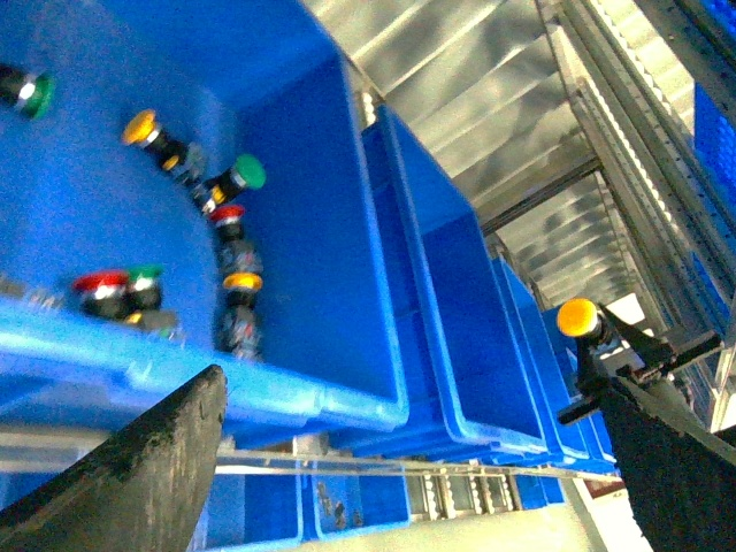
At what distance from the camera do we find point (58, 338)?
0.482 ft

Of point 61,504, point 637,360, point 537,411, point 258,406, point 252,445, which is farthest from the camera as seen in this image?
point 537,411

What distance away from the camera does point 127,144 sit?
40.0 centimetres

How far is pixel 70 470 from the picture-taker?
6.7 cm

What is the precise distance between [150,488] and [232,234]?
1.345ft

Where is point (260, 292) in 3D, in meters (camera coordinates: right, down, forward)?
(-0.104, 0.010, 0.454)

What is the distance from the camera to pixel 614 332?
50.0 centimetres

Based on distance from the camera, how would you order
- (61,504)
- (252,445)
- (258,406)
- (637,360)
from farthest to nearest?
1. (637,360)
2. (252,445)
3. (258,406)
4. (61,504)

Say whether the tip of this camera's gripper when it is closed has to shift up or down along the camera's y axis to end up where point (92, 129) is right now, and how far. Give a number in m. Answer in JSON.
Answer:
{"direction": "up", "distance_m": 0.147}

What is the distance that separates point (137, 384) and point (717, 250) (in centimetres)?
74.9

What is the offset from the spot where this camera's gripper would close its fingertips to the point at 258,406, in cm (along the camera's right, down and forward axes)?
(-5.9, 3.6, 11.2)

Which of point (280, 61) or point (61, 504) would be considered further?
point (280, 61)

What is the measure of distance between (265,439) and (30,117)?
286 mm

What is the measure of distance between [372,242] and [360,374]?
4.77 inches

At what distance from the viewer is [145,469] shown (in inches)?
2.69

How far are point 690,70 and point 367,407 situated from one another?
0.54m

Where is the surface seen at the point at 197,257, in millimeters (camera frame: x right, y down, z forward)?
(-156, -24, 426)

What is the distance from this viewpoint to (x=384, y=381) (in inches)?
14.29

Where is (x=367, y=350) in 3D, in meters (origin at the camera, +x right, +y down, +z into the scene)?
(0.002, 0.056, 0.382)

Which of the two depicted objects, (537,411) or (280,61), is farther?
(537,411)

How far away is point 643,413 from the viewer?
0.09 metres

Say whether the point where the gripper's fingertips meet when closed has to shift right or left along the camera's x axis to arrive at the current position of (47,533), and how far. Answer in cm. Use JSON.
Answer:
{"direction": "left", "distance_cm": 4.8}

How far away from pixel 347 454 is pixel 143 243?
0.897ft

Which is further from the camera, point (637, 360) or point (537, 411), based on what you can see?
point (537, 411)

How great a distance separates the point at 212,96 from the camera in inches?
21.12

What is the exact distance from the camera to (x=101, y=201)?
0.36 m

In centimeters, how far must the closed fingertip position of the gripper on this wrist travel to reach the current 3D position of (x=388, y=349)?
27.3
